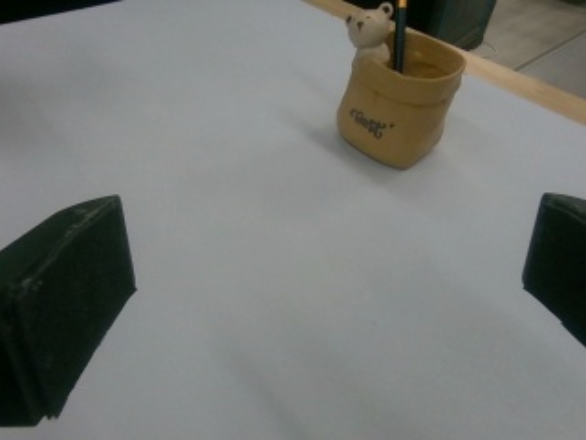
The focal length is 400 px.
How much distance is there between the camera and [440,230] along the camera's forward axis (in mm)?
268

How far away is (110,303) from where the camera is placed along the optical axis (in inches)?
3.14

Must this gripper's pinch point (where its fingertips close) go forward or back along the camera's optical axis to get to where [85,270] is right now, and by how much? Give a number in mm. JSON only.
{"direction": "back", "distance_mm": 41}

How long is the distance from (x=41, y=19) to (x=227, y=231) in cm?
43.2

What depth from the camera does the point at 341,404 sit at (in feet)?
0.623

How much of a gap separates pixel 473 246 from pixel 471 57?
0.351 m

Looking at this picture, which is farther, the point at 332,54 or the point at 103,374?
the point at 332,54

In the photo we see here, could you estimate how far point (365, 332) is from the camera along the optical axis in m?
0.216

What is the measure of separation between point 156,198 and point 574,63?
259.1 cm

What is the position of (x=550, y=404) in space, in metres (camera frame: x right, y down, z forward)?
(0.125, 0.090, 0.190)

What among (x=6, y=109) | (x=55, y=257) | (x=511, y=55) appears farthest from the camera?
(x=511, y=55)

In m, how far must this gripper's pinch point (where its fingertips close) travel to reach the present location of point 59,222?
0.066

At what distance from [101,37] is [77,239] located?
479 millimetres

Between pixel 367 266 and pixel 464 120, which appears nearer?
pixel 367 266

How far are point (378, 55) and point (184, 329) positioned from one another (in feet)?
0.711

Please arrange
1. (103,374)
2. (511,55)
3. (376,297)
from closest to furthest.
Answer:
(103,374)
(376,297)
(511,55)

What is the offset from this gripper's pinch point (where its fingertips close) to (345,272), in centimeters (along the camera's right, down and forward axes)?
(2.1, 2.5, 13.1)

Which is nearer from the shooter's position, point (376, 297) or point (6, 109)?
point (376, 297)

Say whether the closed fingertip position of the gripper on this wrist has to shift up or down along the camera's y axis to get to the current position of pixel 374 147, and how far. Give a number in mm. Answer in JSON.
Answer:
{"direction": "up", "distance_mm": 62}

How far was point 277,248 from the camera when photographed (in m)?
0.254

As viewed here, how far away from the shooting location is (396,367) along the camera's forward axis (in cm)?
20.3

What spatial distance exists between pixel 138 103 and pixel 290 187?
0.179 metres

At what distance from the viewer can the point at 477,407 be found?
18.9cm

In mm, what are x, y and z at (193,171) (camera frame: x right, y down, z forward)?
(-76, -37, 304)

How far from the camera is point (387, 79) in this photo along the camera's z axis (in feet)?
0.880

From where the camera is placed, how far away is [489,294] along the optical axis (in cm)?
23.4

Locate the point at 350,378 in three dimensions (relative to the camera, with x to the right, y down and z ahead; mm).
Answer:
(29, 79, 198)
